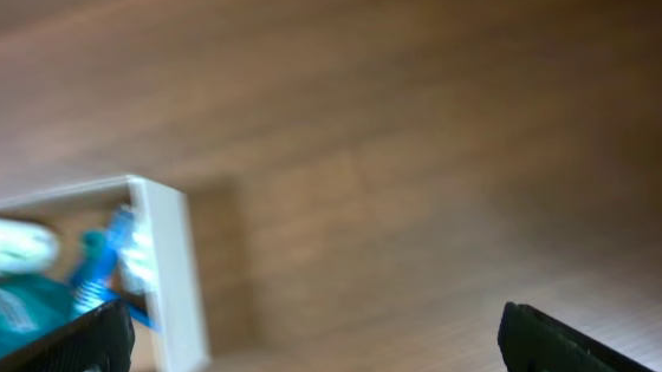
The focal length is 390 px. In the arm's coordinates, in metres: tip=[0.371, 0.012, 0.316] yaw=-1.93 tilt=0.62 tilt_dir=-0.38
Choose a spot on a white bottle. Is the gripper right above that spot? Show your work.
White bottle: at (1, 248)
Going straight down, the gripper lands at: (320, 267)
Offset right in the picture: about -0.279 m
Offset up in the picture: about 0.016 m
Picture right, in the arm's axes = (cos(yaw), sin(yaw)) = (cos(-1.93), sin(-1.93)) = (-0.352, -0.936)
Picture up, in the arm's axes = (-sin(yaw), cos(yaw)) = (0.936, -0.352)
Move = offset right * picture right + offset up * picture up = -0.279 * (-0.352, -0.936) + 0.016 * (0.936, -0.352) = (0.113, 0.256) m
Target = tip + move = (0.371, 0.012) + (0.113, 0.256) = (0.484, 0.268) m
Length of the move = sqrt(0.113^2 + 0.256^2) = 0.280 m
Lined up (within 0.02 m)? 0.280 >= 0.02, so no
